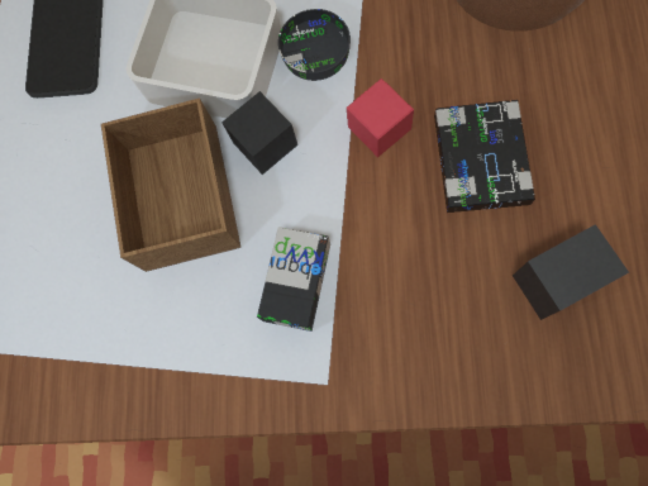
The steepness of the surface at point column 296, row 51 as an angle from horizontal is 0 deg.
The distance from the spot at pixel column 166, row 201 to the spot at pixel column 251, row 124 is 0.109 metres.
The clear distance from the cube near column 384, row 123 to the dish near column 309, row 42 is 0.048 metres.
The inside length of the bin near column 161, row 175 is 0.116 metres.
